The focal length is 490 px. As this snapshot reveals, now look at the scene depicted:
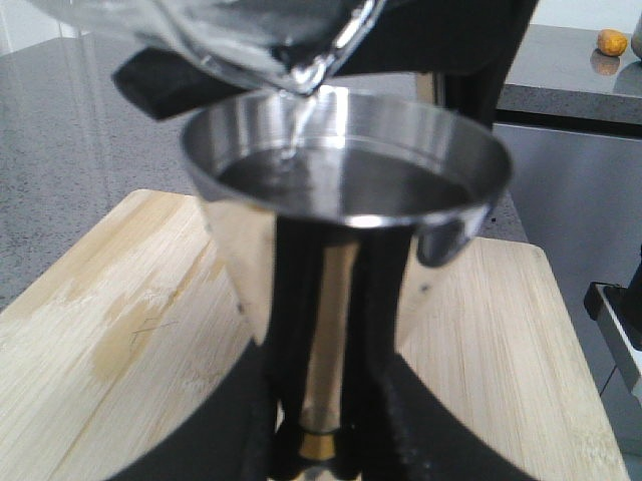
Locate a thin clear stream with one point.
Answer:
(296, 131)

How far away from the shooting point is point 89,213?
1.157 feet

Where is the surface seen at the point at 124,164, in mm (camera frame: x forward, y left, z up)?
(422, 167, 47)

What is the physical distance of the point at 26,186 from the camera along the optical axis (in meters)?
0.379

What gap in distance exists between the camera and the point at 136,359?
221 millimetres

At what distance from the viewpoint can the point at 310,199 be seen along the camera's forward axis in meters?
0.106

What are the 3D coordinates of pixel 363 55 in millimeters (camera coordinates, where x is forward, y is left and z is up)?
(93, -8, 31)

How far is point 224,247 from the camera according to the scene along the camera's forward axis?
2.89 inches

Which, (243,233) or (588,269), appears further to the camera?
(588,269)

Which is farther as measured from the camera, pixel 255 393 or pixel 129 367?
pixel 129 367

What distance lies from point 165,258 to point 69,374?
8.6 centimetres

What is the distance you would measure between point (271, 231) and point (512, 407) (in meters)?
0.192

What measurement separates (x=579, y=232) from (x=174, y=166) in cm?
71.7

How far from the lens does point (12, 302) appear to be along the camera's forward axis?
27.1cm

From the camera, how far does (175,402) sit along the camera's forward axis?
0.667 ft

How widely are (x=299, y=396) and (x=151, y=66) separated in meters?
0.061

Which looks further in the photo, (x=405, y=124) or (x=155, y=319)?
(x=155, y=319)

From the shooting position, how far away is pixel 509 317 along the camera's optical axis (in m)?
0.264
